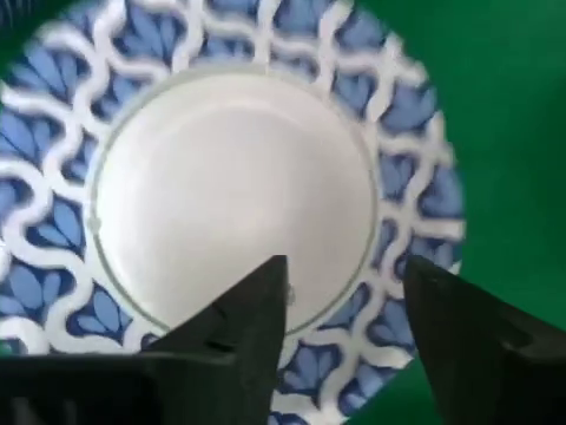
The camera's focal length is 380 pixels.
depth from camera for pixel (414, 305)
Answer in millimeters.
96
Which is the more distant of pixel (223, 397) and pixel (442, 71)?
pixel (442, 71)
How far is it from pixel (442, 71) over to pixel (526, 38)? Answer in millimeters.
49
